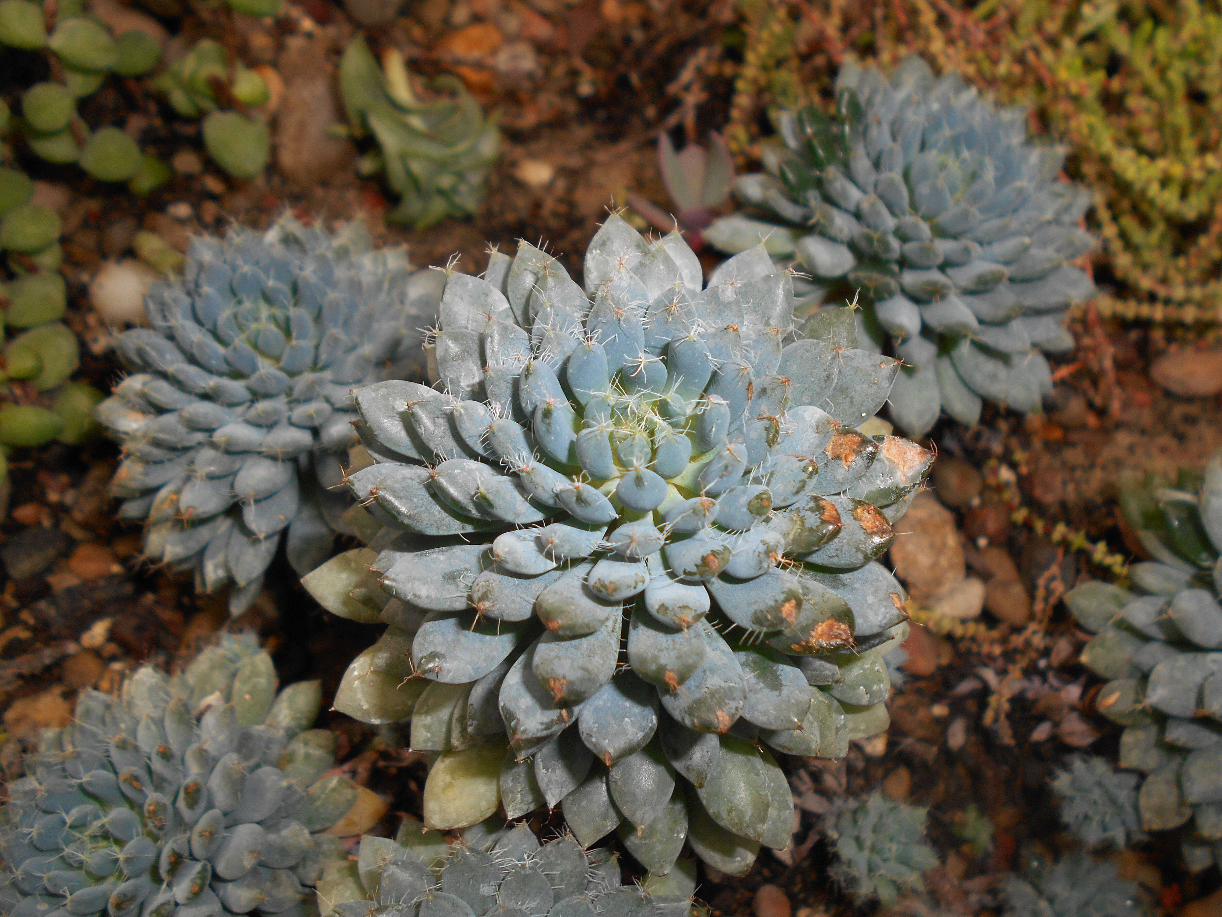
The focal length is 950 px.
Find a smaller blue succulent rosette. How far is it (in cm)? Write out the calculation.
Pixel: (258, 394)
Endpoints: (170, 562), (350, 225)
Size in pixels = √((350 - 170)² + (562 - 225)²) = 382 px
Actual size ≈ 7.9 cm
Distance = focal length × actual size / size in pixels = 950 × 7.9 / 382 = 19.6 cm
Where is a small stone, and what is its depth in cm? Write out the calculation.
Pixel: (309, 116)
Endpoints: (299, 36), (317, 183)
Size in pixels = √((317 - 299)² + (183 - 36)²) = 148 px
Actual size ≈ 4.0 cm
Distance = focal length × actual size / size in pixels = 950 × 4.0 / 148 = 25.7 cm
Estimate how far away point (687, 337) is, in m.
0.14
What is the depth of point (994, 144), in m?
0.21
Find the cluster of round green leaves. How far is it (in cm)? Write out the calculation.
Pixel: (218, 122)
Endpoints: (187, 53), (260, 171)
Size in pixels = √((260 - 187)² + (171 - 53)²) = 139 px
Actual size ≈ 3.5 cm
Distance = focal length × actual size / size in pixels = 950 × 3.5 / 139 = 23.9 cm
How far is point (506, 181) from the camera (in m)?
0.27
